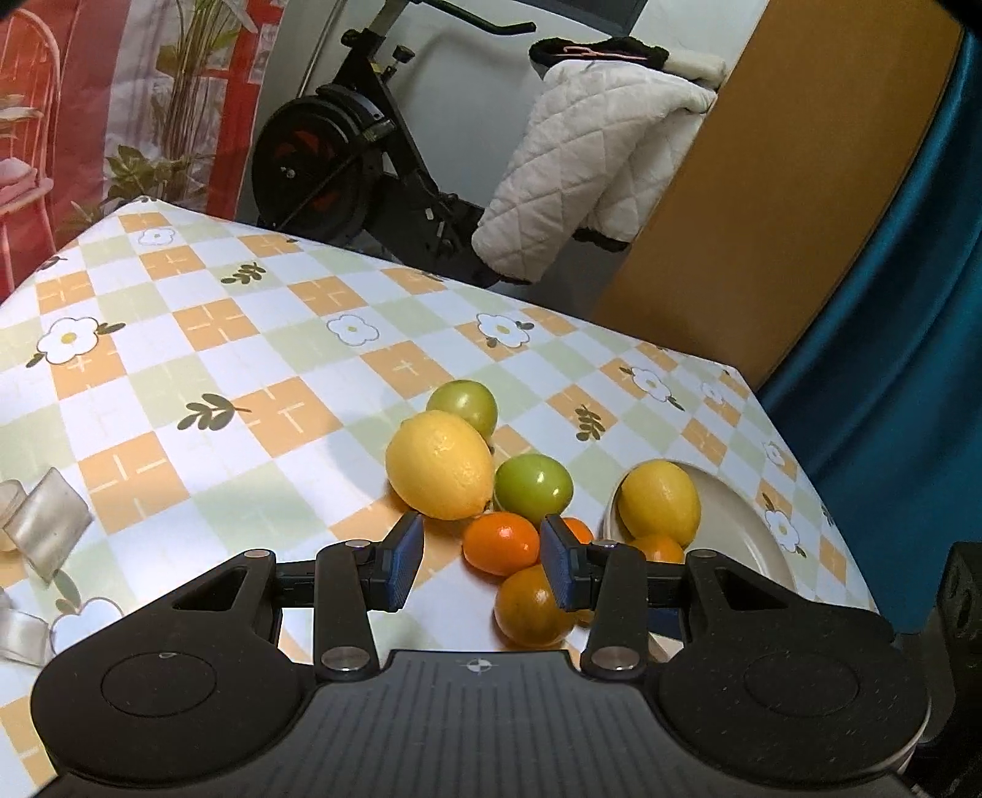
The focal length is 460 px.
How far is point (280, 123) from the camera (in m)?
1.008
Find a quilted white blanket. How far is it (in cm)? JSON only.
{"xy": [612, 131], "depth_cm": 65.2}
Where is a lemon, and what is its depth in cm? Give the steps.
Position in the image: (437, 461)
Edge pixels: (393, 436), (490, 496)
Apparent span = √((490 - 393)² + (496 - 436)²) = 114 px
True span ≈ 6.2 cm
Distance from the camera = focal length · true span / apparent span = 460 · 6.2 / 114 = 25.0 cm
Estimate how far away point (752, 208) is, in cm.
53.7
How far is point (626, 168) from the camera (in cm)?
72.0
